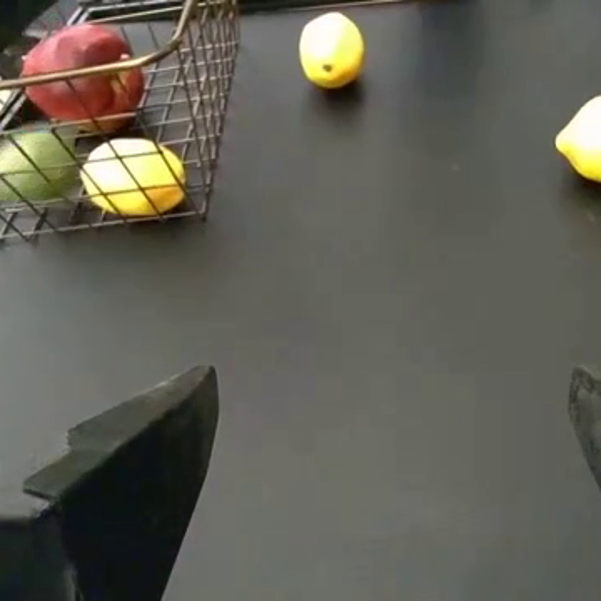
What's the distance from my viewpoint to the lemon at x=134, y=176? The lemon at x=134, y=176 is at a depth of 34.8 centimeters.
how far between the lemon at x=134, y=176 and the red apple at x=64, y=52 The distance of the lemon at x=134, y=176 from the red apple at x=64, y=52 is about 14.0 centimeters.
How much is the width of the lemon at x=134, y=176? A gripper closing on the lemon at x=134, y=176 needs an opening of about 5.0 centimeters.
